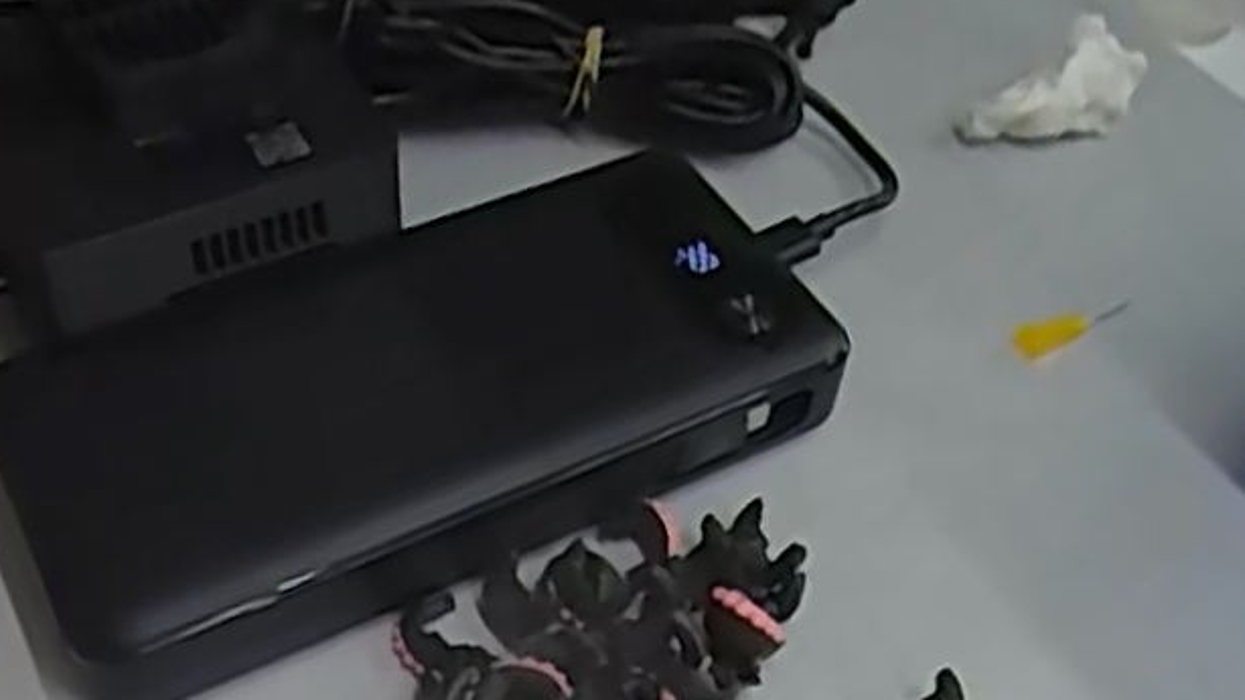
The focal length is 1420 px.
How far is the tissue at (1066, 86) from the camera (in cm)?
35.6
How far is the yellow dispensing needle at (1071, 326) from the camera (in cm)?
31.6
